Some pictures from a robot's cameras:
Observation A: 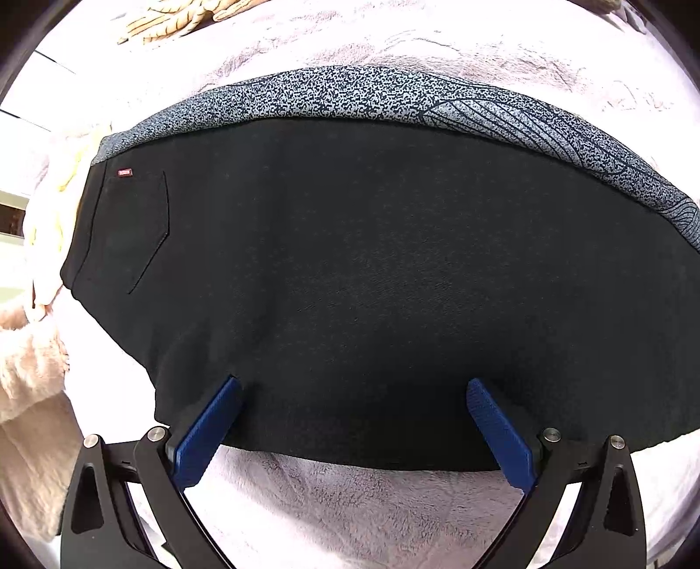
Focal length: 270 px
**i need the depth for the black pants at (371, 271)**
Depth: 13 cm.

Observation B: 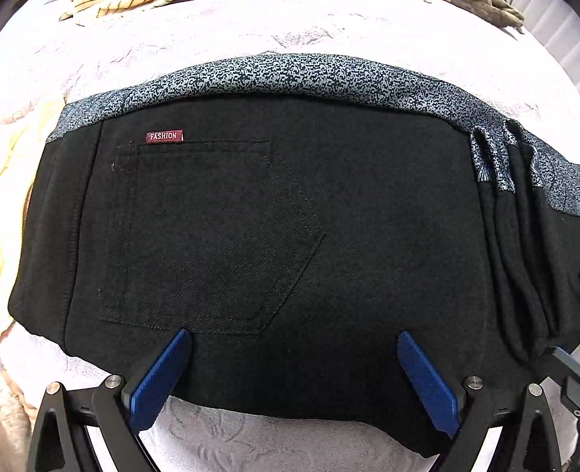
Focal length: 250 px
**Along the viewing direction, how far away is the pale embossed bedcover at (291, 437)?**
The depth is 9 cm.

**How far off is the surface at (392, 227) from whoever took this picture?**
It's 11 cm away.

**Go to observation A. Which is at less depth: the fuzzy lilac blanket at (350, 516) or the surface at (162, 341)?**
The fuzzy lilac blanket at (350, 516) is nearer the lens.

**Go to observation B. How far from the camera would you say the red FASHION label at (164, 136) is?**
12 cm.

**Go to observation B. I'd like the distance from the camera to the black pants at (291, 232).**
Somewhere near 11 cm.

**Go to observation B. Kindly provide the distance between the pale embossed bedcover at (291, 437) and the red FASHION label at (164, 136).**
I get 17 cm.

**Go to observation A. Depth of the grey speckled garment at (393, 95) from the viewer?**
The depth is 12 cm.

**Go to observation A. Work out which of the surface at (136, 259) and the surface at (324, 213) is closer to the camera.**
Should be the surface at (324, 213).

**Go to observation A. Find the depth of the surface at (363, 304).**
The camera is 13 cm from the surface at (363, 304).

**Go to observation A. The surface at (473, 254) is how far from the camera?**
Maybe 12 cm.

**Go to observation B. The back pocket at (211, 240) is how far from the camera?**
11 cm, roughly.

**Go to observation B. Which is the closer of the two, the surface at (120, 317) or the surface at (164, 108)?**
The closer one is the surface at (120, 317).

